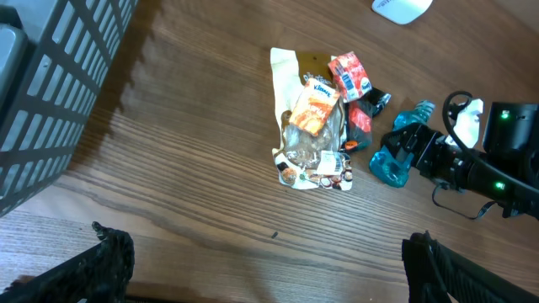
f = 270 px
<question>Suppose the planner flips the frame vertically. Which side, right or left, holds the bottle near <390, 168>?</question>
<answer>Right.</answer>
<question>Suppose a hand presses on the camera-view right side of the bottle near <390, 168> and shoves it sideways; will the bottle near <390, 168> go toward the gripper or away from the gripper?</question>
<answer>Toward the gripper.</answer>
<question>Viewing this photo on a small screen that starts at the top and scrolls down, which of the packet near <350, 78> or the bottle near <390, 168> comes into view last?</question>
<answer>The bottle.</answer>
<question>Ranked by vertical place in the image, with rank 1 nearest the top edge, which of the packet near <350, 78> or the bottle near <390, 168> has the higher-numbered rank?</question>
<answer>The bottle.</answer>
